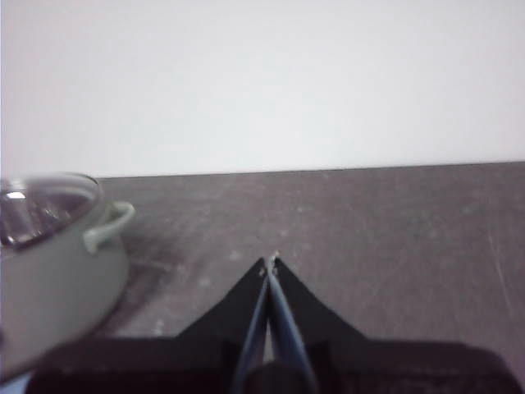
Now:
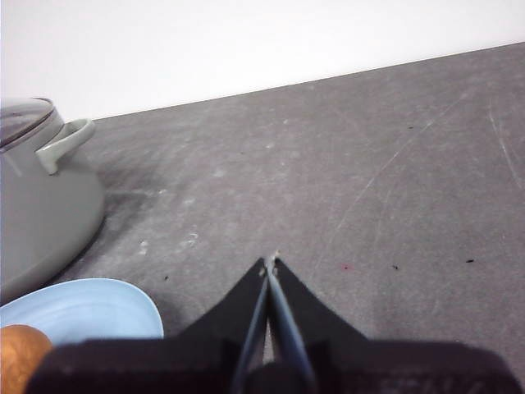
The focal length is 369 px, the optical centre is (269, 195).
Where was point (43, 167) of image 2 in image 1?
[86, 249]
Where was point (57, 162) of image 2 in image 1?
[98, 245]
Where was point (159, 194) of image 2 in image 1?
[177, 270]
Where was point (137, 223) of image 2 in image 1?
[154, 299]
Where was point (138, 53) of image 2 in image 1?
[171, 126]
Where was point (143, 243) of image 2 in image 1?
[159, 322]
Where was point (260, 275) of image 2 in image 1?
on the gripper
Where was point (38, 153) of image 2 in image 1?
[84, 237]
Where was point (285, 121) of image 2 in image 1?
[299, 209]
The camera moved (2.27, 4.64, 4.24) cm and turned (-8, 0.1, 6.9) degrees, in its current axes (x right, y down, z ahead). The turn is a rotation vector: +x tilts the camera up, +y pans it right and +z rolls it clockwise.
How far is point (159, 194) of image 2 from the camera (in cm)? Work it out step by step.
Same point in image 1: (177, 270)
Lens distortion: small
With the camera's turn undone = (177, 270) rotated by (8, -0.1, -6.9) degrees = (185, 228)
Parallax in y = 228 - 194 = 34 px
Pixels from centre = 228 - 195 = 33 px
Depth = (focal length * move down - pixels from centre * move ahead) / parallax = (369 * 4.64 - 33 * 4.24) / 34 = (1712.16 - 139.92) / 34 = 1572.24 / 34 = 46.2 cm
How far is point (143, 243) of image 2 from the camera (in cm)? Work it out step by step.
Same point in image 1: (159, 322)
Lens distortion: small
With the camera's turn undone = (159, 322) rotated by (8, -0.1, -6.9) degrees = (175, 278)
Parallax in y = 278 - 243 = 35 px
Pixels from centre = 278 - 195 = 83 px
Depth = (focal length * move down - pixels from centre * move ahead) / parallax = (369 * 4.64 - 83 * 4.24) / 35 = (1712.16 - 351.92) / 35 = 1360.24 / 35 = 38.9 cm
